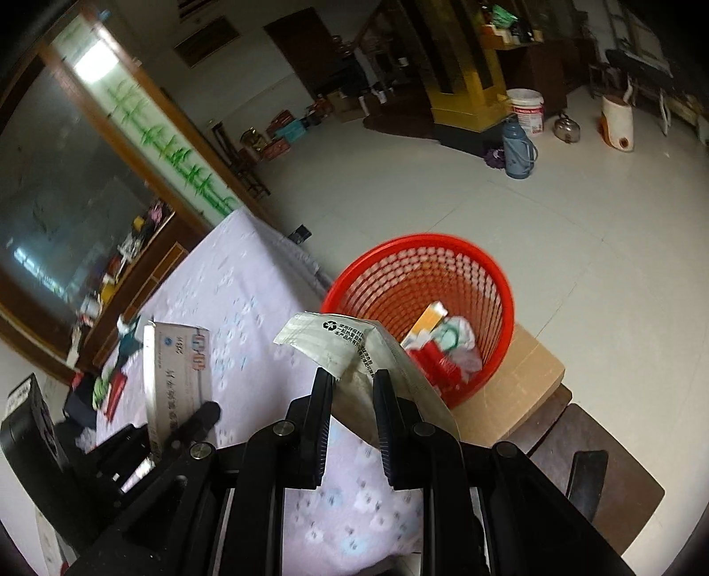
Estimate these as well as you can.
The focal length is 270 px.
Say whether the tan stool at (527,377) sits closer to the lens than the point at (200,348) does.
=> No.
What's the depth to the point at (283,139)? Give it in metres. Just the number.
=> 3.484
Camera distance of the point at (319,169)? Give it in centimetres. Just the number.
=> 251.8
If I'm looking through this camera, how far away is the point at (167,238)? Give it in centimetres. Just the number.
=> 102.3
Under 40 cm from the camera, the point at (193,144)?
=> No.
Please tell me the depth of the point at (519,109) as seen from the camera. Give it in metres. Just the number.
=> 1.295
